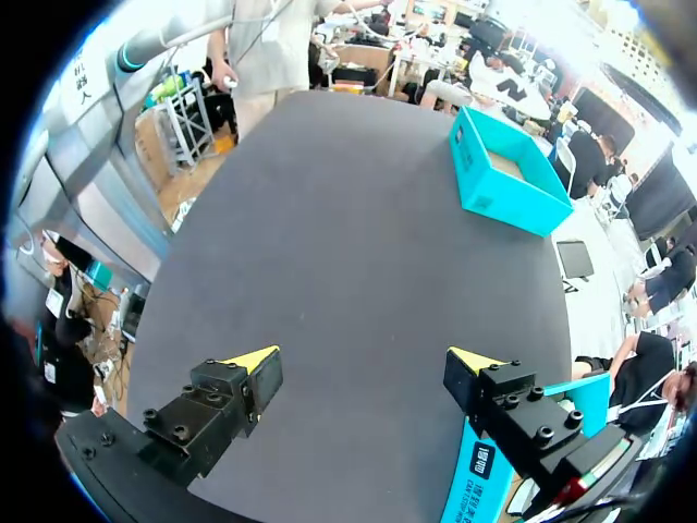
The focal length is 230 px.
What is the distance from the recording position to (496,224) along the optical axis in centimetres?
50.1

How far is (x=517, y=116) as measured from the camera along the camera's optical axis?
2.934 m

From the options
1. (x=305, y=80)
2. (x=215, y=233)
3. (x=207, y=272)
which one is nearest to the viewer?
(x=207, y=272)

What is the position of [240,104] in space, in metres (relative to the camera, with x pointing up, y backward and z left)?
(0.746, -0.729, 0.564)

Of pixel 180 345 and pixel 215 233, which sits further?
pixel 215 233

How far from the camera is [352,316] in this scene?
36.4 centimetres

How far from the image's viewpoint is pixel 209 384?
0.199 ft

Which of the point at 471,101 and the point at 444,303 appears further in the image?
the point at 471,101

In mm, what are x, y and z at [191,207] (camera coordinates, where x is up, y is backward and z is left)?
(146, -422, 416)

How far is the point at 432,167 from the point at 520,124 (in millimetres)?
4576

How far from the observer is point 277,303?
0.357 metres

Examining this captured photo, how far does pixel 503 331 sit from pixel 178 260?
0.674 meters

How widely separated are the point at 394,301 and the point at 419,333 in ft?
0.230

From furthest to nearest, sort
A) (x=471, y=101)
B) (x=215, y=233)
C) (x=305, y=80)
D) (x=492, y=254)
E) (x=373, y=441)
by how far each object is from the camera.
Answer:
(x=471, y=101)
(x=305, y=80)
(x=492, y=254)
(x=215, y=233)
(x=373, y=441)

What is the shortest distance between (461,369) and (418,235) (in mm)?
383

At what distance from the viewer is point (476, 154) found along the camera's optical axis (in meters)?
0.444

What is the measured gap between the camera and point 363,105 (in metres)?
0.712

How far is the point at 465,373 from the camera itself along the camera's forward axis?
85mm

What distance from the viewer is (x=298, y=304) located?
36.2cm

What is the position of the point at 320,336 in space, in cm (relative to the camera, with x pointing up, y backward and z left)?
(-10.6, -34.4, 6.8)

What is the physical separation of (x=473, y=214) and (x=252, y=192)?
523 mm

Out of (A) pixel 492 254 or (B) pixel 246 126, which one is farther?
(B) pixel 246 126

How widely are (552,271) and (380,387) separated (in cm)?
53.4
